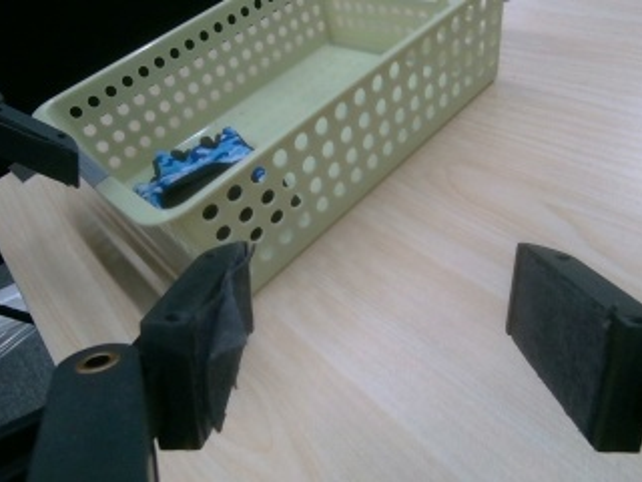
From the look of it, the surface at (x=352, y=292) is 242 millimetres from the camera.
The distance between the lens and the surface at (x=424, y=444) is 181 millimetres.
Relative to the camera, the surface at (x=43, y=362) sits at a depth of 1138 millimetres.
The surface at (x=73, y=183) appears at a camera distance of 215 millimetres.
The distance from the camera to the surface at (x=143, y=21) comes out to 1145 millimetres.
Of the surface at (x=640, y=227) and the surface at (x=37, y=75), the one farther from the camera is the surface at (x=37, y=75).
